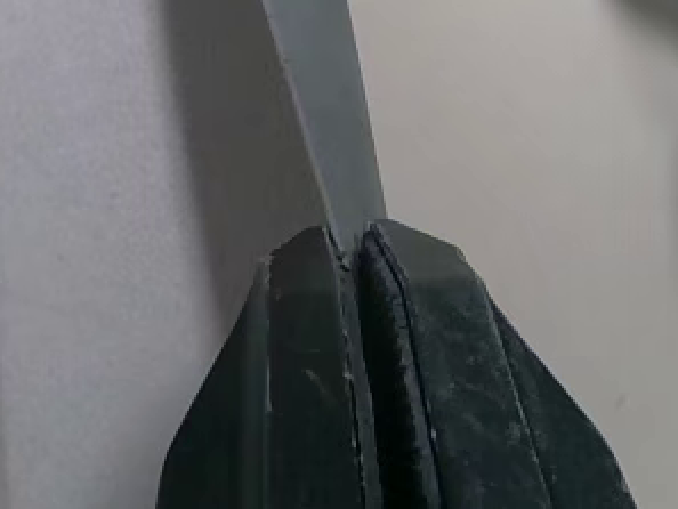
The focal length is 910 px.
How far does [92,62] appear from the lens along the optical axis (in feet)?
0.410

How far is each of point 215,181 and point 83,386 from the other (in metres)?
0.032

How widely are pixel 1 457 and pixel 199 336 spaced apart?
1.16 inches

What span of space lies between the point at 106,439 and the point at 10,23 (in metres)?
0.062

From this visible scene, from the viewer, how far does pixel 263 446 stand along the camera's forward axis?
6.4cm

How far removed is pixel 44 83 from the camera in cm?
12.4

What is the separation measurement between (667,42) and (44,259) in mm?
97

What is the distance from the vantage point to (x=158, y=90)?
0.124 metres

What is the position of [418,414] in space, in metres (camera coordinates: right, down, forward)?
(0.006, 0.011, 0.066)

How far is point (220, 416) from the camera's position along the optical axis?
6.6cm

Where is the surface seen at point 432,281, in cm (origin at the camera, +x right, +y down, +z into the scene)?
(0.8, 0.2, 7.6)

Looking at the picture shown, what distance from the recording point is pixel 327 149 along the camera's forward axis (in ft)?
0.375

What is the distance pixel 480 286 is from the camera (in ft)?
0.249

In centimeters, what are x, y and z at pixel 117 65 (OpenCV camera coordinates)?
(-3.2, -2.7, 12.5)

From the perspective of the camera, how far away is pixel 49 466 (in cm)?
11.2

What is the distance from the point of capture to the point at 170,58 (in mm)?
125

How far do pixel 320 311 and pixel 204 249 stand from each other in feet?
0.152
